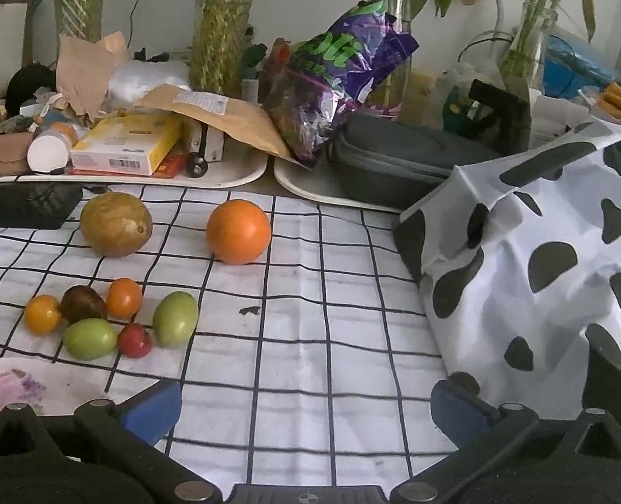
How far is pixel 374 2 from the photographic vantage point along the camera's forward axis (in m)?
0.358

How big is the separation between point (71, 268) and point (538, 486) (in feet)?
1.083

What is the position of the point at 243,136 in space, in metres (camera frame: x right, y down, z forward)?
(-0.069, -0.120, 0.377)

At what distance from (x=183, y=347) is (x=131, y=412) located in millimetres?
155

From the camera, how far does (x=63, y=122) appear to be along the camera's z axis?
0.381 m

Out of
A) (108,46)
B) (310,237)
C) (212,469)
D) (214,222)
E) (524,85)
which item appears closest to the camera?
(212,469)

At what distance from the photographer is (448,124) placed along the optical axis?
0.504 metres

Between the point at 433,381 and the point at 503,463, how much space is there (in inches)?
7.85

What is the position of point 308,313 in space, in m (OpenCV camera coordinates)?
(-0.001, 0.045, 0.277)

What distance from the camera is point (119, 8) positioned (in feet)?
2.637

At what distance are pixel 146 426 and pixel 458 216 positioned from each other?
0.973ft

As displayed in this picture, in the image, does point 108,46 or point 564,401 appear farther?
point 108,46

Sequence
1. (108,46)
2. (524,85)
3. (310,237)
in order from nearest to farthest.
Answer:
1. (310,237)
2. (524,85)
3. (108,46)

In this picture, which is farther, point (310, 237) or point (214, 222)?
point (310, 237)

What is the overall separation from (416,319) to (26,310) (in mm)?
294

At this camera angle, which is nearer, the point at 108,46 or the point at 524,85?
the point at 524,85

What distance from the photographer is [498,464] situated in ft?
0.191

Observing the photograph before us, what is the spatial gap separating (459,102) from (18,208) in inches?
22.05

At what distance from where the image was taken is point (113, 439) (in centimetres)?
6.5

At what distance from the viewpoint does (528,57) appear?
47.3 cm

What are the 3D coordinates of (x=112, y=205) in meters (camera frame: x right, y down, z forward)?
(-0.154, -0.039, 0.270)

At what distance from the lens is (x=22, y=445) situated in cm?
5.8

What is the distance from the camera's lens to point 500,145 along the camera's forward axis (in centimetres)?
47.2
